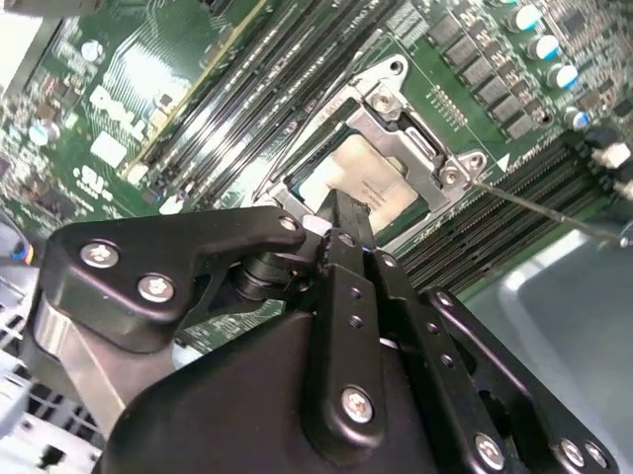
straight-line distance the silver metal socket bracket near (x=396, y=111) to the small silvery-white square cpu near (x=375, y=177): 30mm
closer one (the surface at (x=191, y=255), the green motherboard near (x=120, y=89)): the surface at (x=191, y=255)
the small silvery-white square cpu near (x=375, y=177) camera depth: 177mm
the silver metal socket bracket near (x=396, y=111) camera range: 167mm
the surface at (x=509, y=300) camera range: 200mm
